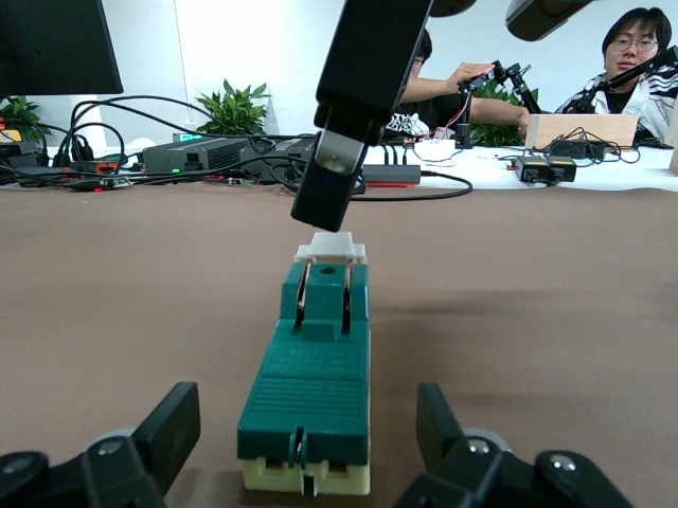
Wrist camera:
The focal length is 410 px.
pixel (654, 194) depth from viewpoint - 57.4cm
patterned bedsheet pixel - No patterned bedsheet in this image
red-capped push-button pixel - Not found
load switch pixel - (309, 365)
